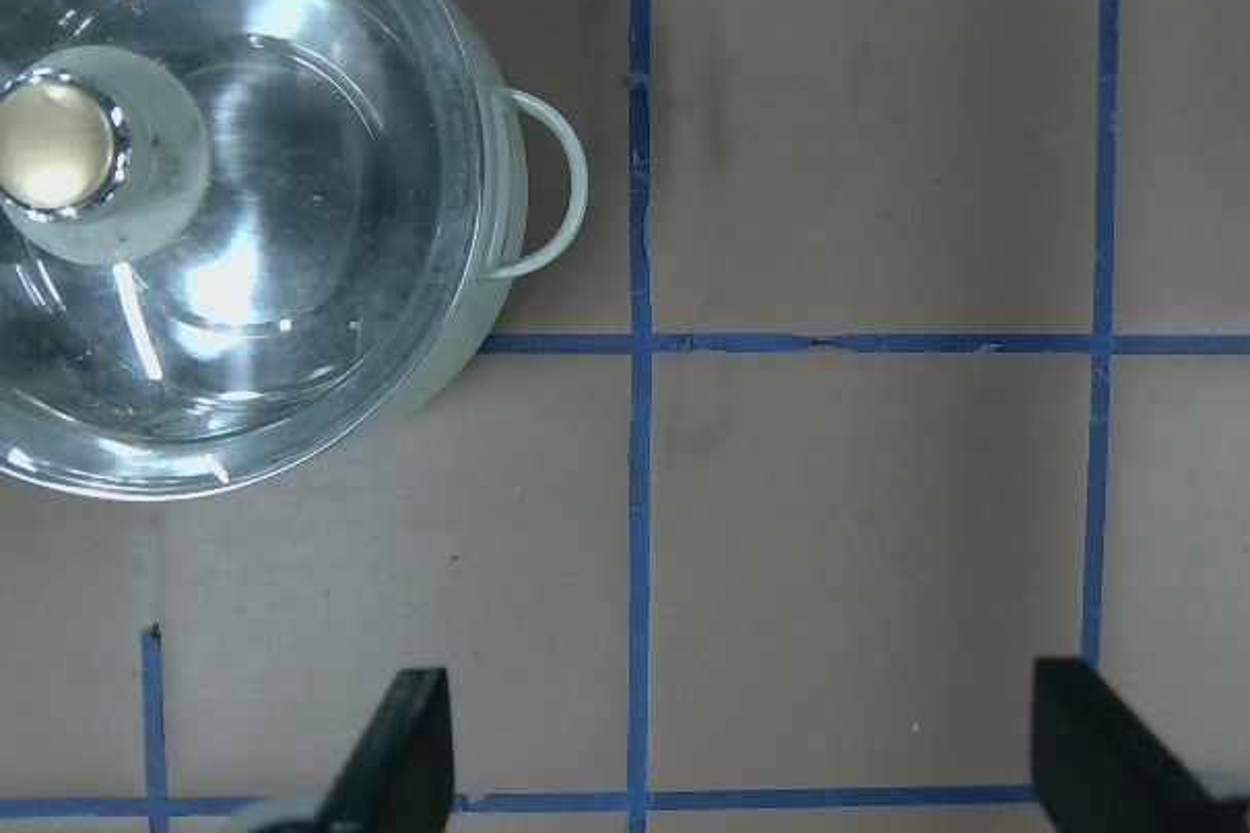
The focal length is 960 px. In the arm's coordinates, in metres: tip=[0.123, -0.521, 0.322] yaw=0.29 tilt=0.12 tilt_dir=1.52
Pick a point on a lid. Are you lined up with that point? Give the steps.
Lid: pixel (240, 132)
Where the gripper would land: (666, 453)
Gap right in the picture ≈ -0.185 m
Gap up in the picture ≈ 0.152 m
Picture right, in the arm's axes = (cos(yaw), sin(yaw)) = (cos(0.29), sin(0.29)) = (0.958, 0.286)
Picture up, in the arm's axes = (-sin(yaw), cos(yaw)) = (-0.286, 0.958)
Move = gap right × picture right + gap up × picture up = -0.185 × (0.958, 0.286) + 0.152 × (-0.286, 0.958) = (-0.221, 0.093) m
Target = tip + move = (0.123, -0.521) + (-0.221, 0.093) = (-0.098, -0.428) m
Distance to move = √((-0.221)² + 0.093²) = 0.240 m
Lined up (within 0.02 m)? 0.240 ≥ 0.02, so no
